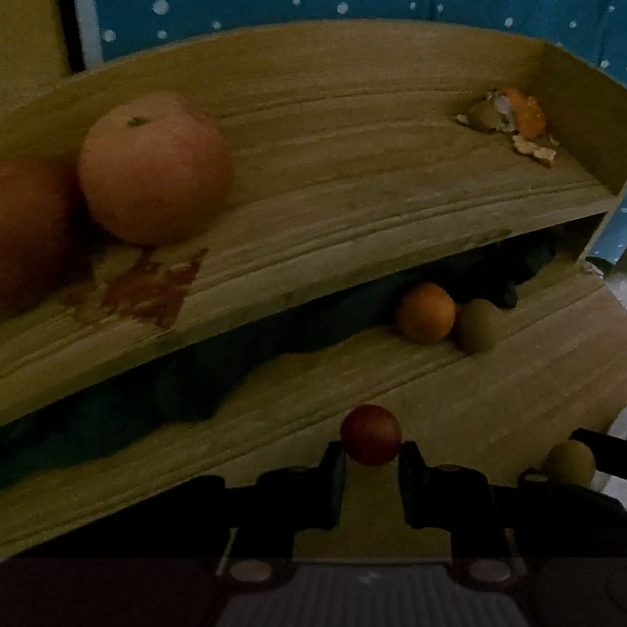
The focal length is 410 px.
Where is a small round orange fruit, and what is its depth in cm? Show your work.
Pixel: (427, 311)
Edges: (404, 337), (447, 294)
Span in the image = sqrt((447 - 404)^2 + (337 - 294)^2) = 61 px
Real span: about 3.2 cm
Depth = focal length * real span / span in the image = 410 * 3.2 / 61 = 21.5 cm
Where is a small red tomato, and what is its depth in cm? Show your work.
Pixel: (369, 430)
Edges: (340, 435), (401, 435)
Span in the image = 401 - 340 = 61 px
Real span: about 2.4 cm
Depth = focal length * real span / span in the image = 410 * 2.4 / 61 = 16.1 cm
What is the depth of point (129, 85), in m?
0.133
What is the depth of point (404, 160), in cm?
20.6
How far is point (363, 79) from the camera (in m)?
0.196
